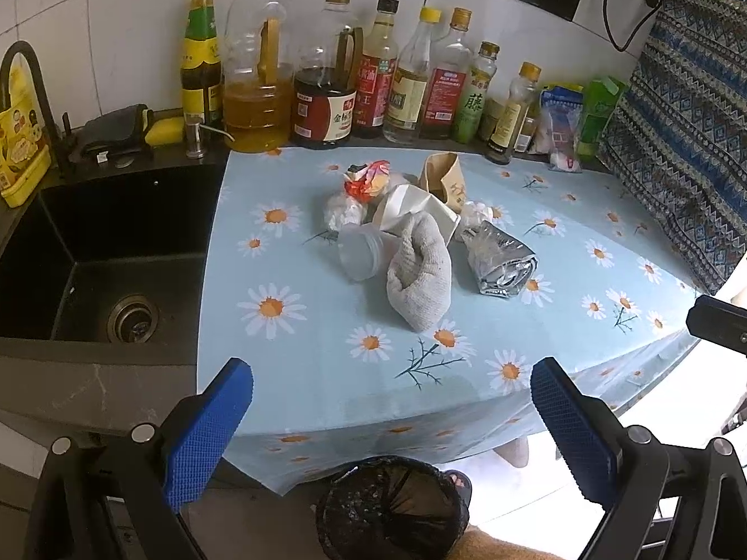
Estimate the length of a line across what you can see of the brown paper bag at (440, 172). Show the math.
Physical span ≈ 6.4 cm
Opposite edges: (425, 161), (465, 190)
Apparent span = √((465 - 425)² + (190 - 161)²) = 49 px
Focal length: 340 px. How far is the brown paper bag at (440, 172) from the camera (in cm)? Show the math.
Depth = focal length × physical span / apparent span = 340 × 6.4 / 49 = 44.4 cm
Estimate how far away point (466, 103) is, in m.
0.57
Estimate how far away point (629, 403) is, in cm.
66.6
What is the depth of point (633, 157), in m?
0.66
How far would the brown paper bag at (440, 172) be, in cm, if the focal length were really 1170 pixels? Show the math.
Depth = focal length × physical span / apparent span = 1170 × 6.4 / 49 = 152.8 cm
